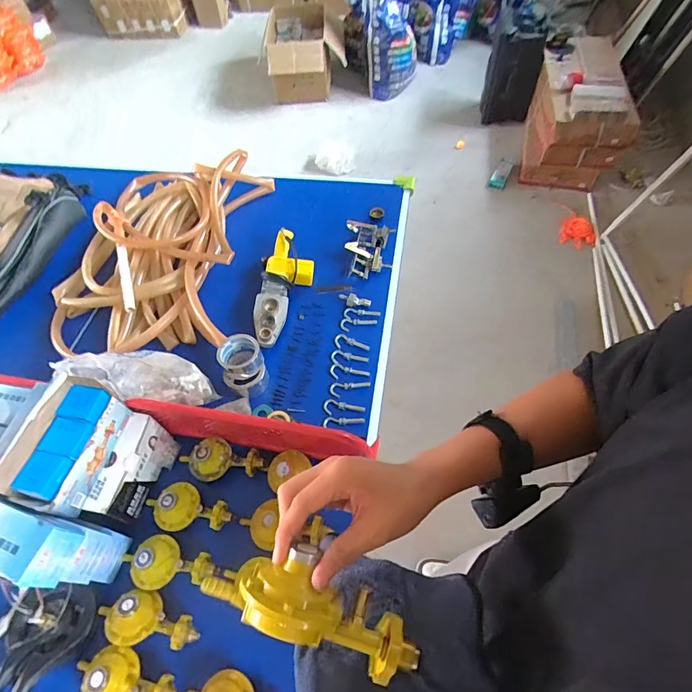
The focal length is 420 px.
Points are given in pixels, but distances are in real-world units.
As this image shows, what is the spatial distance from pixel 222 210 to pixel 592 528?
1.22 meters

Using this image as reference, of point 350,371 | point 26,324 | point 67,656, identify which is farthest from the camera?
point 26,324

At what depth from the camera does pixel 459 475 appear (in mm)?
411

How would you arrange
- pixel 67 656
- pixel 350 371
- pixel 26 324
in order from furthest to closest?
pixel 26 324 > pixel 350 371 > pixel 67 656

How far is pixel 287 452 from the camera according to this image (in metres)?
0.81

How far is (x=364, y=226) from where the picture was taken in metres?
1.16

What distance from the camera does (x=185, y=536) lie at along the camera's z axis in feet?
2.50

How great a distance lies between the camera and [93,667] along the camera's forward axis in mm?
635

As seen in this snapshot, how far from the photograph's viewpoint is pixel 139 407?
2.546 feet

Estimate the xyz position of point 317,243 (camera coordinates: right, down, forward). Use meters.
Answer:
(-0.079, -0.283, 1.160)

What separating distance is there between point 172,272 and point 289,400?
1.575ft

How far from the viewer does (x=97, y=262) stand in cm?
108.7

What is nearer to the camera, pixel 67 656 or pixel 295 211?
pixel 67 656

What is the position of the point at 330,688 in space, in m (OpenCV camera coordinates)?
(-0.012, 0.268, 0.329)

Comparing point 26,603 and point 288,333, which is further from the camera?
point 288,333

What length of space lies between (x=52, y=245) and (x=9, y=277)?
13.8 centimetres

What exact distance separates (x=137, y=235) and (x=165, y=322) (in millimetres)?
303

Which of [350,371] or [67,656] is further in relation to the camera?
[350,371]

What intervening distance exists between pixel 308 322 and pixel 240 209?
0.49 metres

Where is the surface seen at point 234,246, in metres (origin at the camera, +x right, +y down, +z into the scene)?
(-0.304, -0.270, 1.144)

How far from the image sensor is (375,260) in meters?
1.10

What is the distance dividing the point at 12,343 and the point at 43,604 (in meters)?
0.77

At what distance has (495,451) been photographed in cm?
41.7
